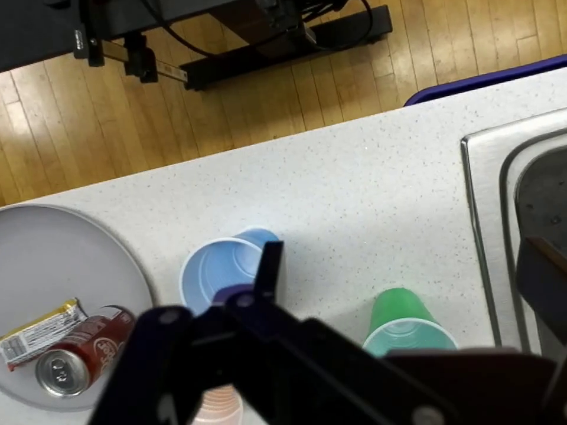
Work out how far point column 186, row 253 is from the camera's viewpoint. 518 mm
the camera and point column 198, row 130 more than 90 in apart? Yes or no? no
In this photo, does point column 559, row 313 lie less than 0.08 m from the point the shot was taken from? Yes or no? no
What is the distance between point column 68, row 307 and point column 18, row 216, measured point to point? 121 mm
